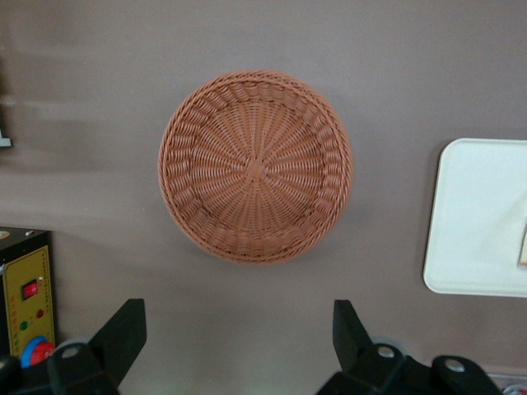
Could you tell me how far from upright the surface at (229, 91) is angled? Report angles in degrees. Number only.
29
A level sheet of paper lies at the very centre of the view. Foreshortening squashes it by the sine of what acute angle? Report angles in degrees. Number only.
79
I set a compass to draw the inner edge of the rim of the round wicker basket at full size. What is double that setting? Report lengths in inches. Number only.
10.8
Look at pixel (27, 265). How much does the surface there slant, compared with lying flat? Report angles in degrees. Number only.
89
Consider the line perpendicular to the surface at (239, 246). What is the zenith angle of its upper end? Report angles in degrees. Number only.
51
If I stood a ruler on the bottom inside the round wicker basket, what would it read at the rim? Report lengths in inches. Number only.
1.9
